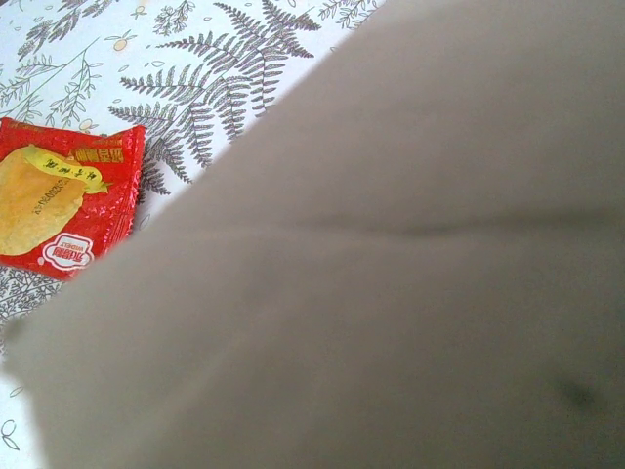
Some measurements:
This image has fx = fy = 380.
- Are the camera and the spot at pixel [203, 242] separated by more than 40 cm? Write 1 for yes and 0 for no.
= 0
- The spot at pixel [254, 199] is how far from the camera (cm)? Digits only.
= 18.7
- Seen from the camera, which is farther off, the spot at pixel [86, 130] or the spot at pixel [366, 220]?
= spot at pixel [86, 130]
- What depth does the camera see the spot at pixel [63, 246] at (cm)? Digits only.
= 17.5
